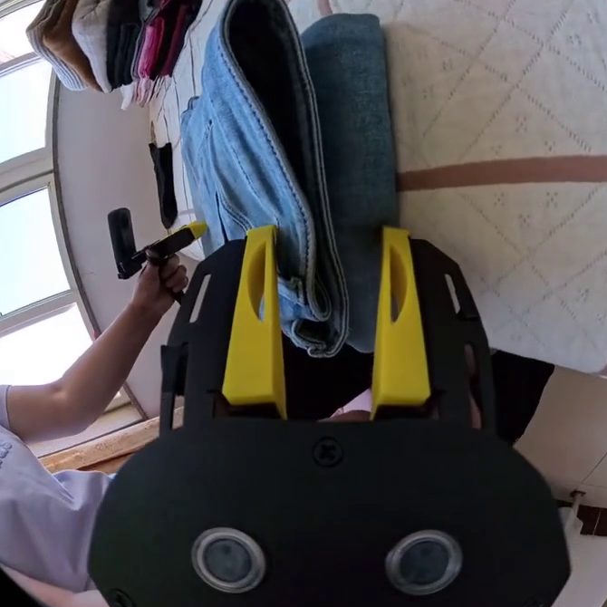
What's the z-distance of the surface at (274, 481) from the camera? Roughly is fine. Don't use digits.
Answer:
Two inches.
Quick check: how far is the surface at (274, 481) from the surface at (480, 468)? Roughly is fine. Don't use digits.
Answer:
Two inches.
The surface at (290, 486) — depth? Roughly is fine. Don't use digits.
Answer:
Two inches.
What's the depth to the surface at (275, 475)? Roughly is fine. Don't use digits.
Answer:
Two inches.
